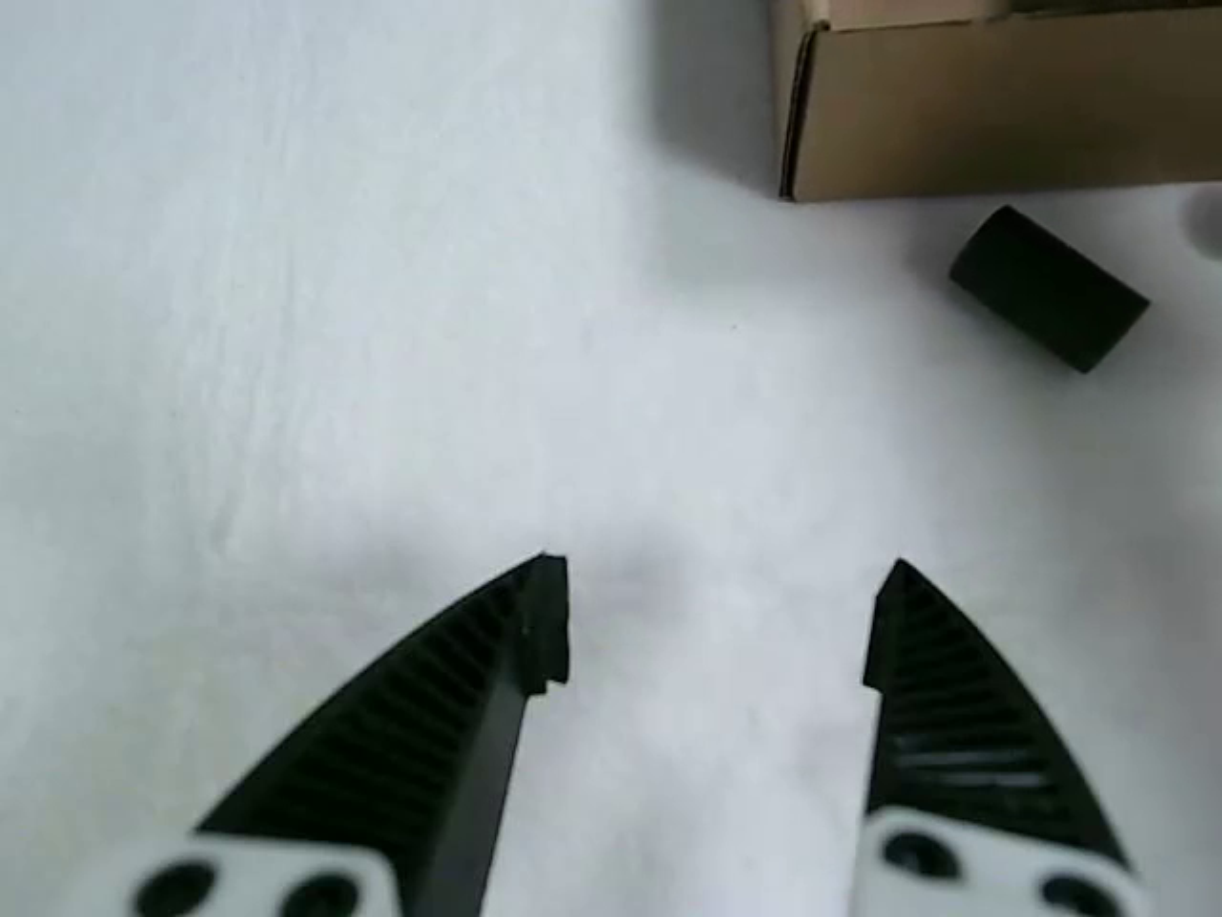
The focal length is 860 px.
I want to know how far the sleeve @ 1051,287 is from the camera. In cm, please. No need to be exact.
Approximately 18 cm.

Next: overall length of the sleeve @ 1051,287. In cm, please. No need to be exact.
Probably 4 cm.

